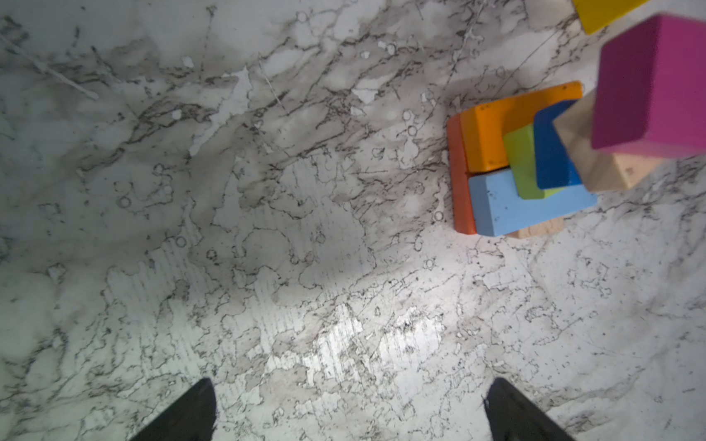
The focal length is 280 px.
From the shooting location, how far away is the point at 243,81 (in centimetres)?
14.2

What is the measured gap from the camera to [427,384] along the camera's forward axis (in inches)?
6.65

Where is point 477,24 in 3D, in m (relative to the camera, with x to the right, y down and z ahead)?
(0.068, -0.100, 0.160)

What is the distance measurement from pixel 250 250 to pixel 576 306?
20.9 cm

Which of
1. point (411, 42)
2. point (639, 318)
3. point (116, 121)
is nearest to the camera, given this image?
point (116, 121)

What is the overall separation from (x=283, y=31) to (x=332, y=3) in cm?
2.8

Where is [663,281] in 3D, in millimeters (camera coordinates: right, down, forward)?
(215, 40, 193)

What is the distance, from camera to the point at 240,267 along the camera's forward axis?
14.7cm

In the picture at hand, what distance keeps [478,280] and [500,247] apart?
0.023m

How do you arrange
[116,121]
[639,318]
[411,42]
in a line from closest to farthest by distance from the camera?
[116,121] → [411,42] → [639,318]

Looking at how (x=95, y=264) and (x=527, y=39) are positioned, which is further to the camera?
(x=527, y=39)

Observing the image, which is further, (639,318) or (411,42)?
(639,318)

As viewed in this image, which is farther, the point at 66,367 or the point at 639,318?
the point at 639,318

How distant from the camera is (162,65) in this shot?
135 mm

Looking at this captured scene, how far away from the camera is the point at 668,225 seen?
190 mm

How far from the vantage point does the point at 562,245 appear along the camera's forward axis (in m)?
0.178

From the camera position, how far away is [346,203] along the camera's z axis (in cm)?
15.4

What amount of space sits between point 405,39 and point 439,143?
0.177ft

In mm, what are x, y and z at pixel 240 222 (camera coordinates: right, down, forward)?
(-59, 2, 145)

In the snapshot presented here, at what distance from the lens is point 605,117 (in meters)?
0.085

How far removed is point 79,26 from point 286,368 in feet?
0.605

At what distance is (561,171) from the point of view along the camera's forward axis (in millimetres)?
109

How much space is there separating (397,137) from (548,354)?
166 millimetres
